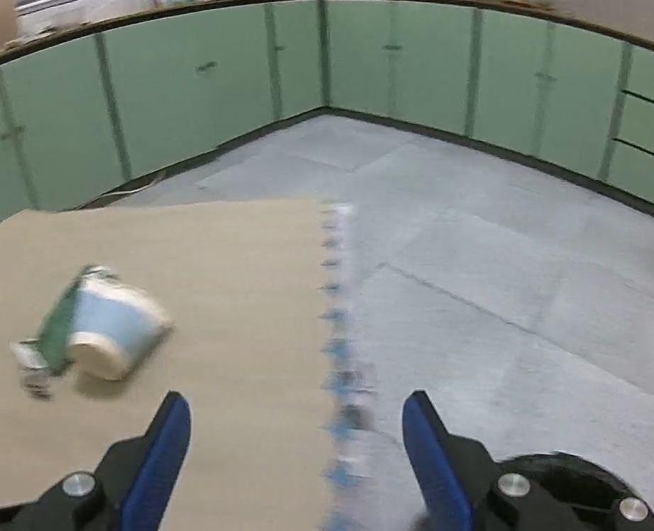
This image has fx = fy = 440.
- farther from viewpoint pixel <554, 137> vs pixel <579, 276>: pixel <554, 137>
- pixel <291, 57> rearward offset from pixel <516, 45>: 0.52 m
- pixel <247, 128> z-depth: 2.17 m
- pixel <276, 128> camera range: 2.39 m
- pixel <582, 337> depth (from camera): 1.04 m
- range pixel <554, 137> to pixel <247, 128>: 1.53 m
- point-to-point distance pixel <276, 128>–pixel <291, 57>: 0.43 m
- pixel <516, 45> ↔ pixel <579, 276> distance: 1.14 m
